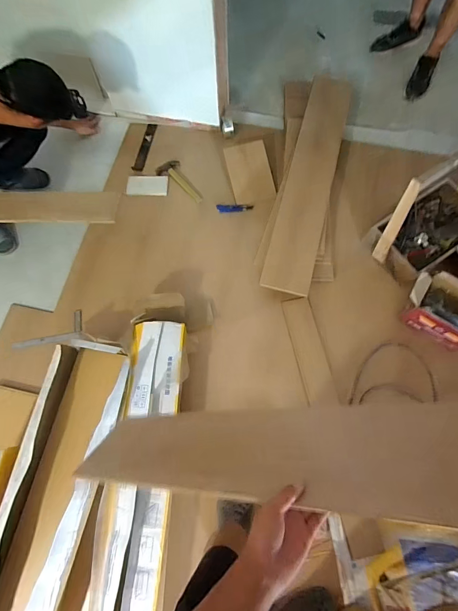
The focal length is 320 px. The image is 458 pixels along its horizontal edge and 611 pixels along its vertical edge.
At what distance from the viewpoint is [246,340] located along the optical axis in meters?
1.292

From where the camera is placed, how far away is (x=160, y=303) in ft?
4.237

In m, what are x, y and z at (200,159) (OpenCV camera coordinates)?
(-0.138, -0.697, 1.532)

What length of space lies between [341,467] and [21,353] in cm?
136.3

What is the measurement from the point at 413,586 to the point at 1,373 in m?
1.680

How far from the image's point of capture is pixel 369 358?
1.326 meters

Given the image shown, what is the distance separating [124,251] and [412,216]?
1243 mm

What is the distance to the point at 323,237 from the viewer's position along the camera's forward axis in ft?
4.366

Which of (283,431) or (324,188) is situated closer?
(283,431)

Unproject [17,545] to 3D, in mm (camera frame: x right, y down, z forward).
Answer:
(-677, 767, 1024)

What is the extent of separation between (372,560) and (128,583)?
2.574 ft

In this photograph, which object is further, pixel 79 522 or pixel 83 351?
pixel 83 351

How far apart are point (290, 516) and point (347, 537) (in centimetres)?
82.4

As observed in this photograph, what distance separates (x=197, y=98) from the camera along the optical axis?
4.790ft

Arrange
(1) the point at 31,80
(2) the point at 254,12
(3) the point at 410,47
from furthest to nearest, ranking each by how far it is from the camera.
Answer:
(2) the point at 254,12 → (3) the point at 410,47 → (1) the point at 31,80

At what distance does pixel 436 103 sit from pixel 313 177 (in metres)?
0.807

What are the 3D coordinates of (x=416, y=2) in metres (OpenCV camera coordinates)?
(0.854, -1.380, 1.461)

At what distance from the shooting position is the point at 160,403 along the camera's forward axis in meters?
1.122

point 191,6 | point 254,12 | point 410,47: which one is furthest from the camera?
point 254,12

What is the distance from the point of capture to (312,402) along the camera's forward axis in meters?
1.229

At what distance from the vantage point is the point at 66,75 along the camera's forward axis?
146.9cm

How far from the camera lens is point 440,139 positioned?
156.0 cm

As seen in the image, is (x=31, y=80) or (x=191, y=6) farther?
(x=191, y=6)
